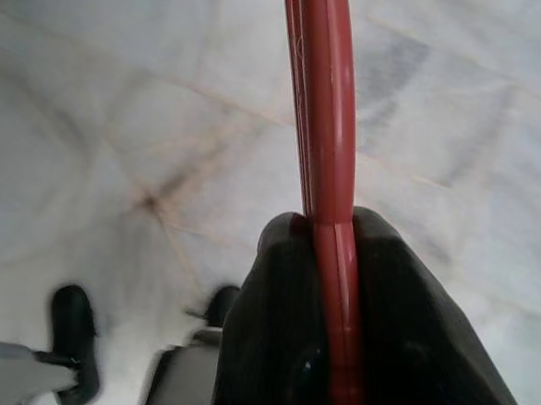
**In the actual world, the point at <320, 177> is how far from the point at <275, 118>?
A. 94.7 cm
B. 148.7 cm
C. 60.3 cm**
C

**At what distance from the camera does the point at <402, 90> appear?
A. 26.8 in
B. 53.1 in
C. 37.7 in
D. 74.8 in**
A

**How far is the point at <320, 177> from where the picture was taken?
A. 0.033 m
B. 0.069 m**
B

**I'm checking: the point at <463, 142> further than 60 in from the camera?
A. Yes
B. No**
B

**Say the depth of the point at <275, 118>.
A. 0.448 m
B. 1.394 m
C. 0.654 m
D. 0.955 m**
C

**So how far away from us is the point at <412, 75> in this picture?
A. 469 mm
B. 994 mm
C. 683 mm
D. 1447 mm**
C

